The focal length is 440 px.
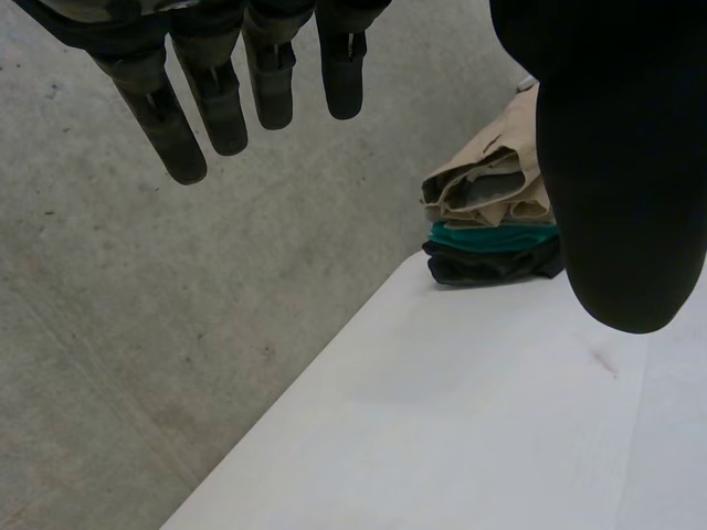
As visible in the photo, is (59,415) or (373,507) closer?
(373,507)

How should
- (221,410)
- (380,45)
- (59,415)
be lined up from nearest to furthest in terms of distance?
(59,415) → (221,410) → (380,45)

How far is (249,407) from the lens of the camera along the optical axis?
2.312 ft

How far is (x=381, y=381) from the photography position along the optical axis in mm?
589

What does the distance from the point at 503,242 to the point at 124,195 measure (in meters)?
0.560

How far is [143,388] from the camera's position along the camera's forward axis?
0.607 metres

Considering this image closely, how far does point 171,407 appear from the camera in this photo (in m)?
0.626

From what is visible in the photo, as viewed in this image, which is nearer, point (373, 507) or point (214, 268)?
point (373, 507)

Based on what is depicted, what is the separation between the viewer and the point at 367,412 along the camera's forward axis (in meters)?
0.544

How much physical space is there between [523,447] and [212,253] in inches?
21.32

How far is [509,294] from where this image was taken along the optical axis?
0.600 m

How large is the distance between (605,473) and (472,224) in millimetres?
407

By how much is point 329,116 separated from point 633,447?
0.827 metres

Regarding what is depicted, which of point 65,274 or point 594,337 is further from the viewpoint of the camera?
point 65,274

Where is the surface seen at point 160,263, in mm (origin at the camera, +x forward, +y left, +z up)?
(655, 294, 8)

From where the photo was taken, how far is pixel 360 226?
3.112 feet

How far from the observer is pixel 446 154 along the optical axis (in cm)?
122.6

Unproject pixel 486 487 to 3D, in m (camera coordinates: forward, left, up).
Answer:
(0.353, -0.108, -0.179)

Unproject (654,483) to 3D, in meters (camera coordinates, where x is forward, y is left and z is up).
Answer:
(0.286, -0.200, -0.143)

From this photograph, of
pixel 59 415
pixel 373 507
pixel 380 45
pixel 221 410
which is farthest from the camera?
pixel 380 45

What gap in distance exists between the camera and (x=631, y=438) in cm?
32.2

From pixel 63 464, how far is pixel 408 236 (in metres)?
0.779

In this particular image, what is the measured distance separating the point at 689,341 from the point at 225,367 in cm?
59.6
